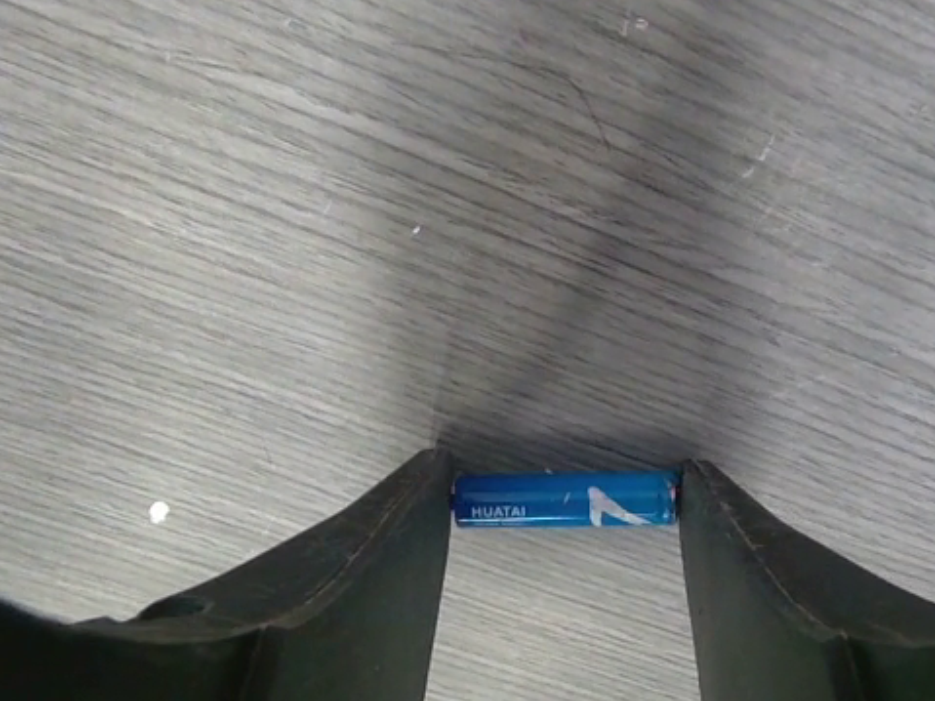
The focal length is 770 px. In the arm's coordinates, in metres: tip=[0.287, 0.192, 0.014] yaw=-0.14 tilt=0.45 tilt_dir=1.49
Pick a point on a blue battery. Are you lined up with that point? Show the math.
Blue battery: at (598, 498)
Where the gripper would land: (562, 468)
Error right in the picture ≈ 0.007 m
Error up in the picture ≈ -0.002 m
Picture right, in the arm's axes = (cos(yaw), sin(yaw)) = (cos(-0.14), sin(-0.14)) = (0.990, -0.140)
Picture up, in the arm's axes = (-sin(yaw), cos(yaw)) = (0.140, 0.990)
Move = error right × picture right + error up × picture up = 0.007 × (0.990, -0.140) + (-0.002) × (0.140, 0.990) = (0.007, -0.003) m
New position = tip + move = (0.287, 0.192) + (0.007, -0.003) = (0.294, 0.189) m
Length of the move = √(0.007² + (-0.003)²) = 0.008 m
Lined up (within 0.02 m)? 0.008 < 0.02, so yes
